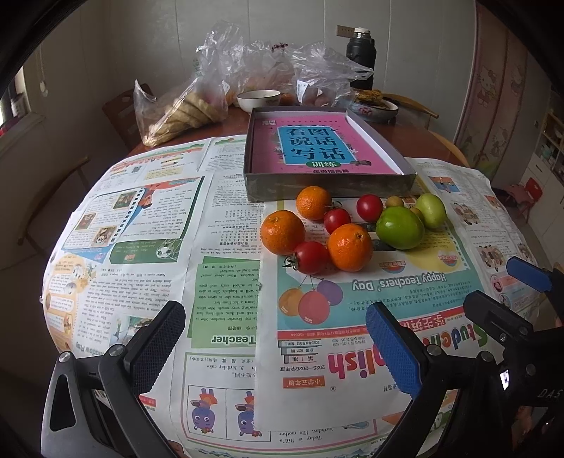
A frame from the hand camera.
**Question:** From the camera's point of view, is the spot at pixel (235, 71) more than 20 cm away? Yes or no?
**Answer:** Yes

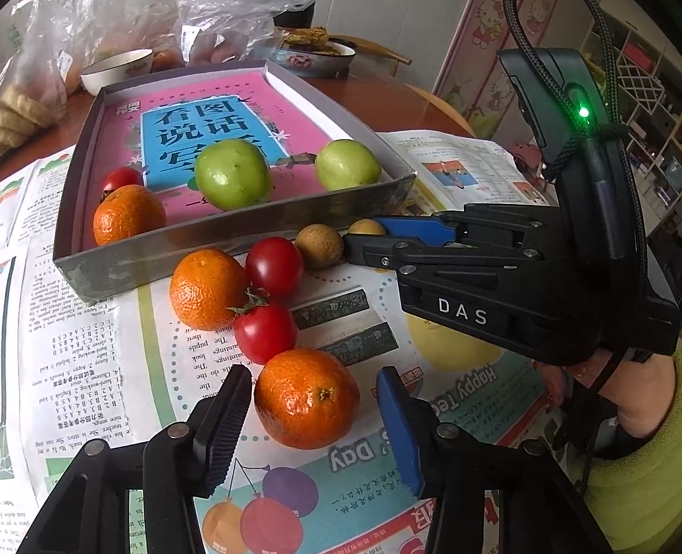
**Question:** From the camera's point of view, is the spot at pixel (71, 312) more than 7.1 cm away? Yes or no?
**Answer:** Yes

